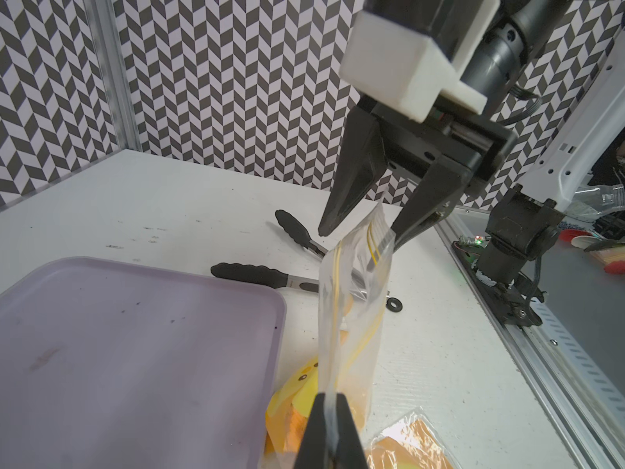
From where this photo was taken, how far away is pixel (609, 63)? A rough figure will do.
0.32m
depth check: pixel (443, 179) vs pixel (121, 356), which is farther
Pixel (121, 356)
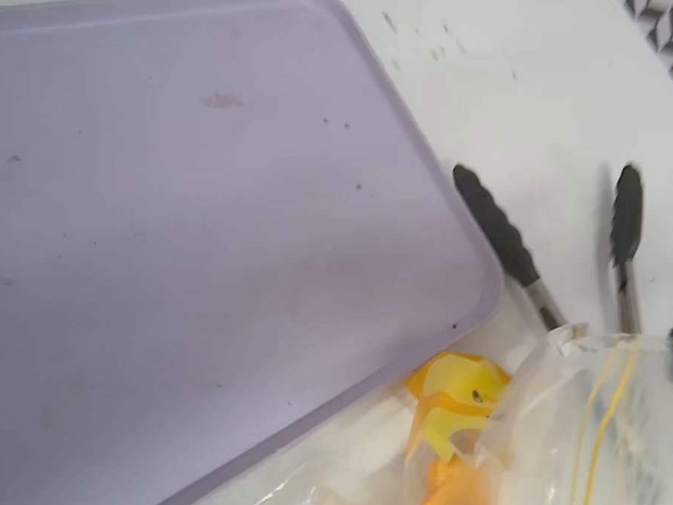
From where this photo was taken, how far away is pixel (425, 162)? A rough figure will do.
0.37m
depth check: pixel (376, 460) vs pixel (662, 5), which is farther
Pixel (662, 5)
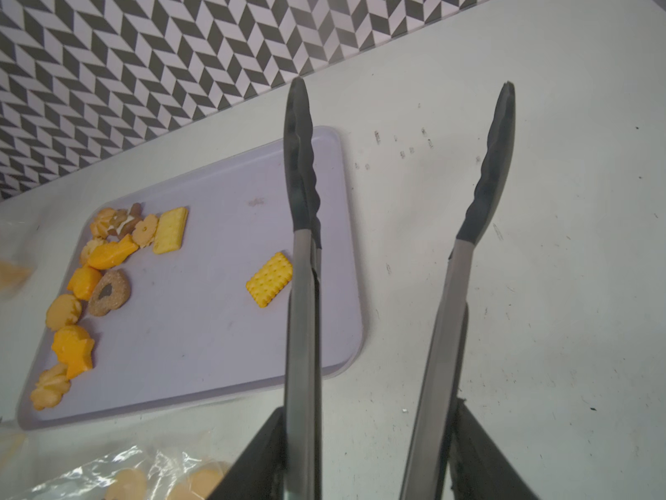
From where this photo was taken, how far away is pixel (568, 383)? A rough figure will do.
0.18m
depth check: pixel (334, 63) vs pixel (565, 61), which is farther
Pixel (334, 63)
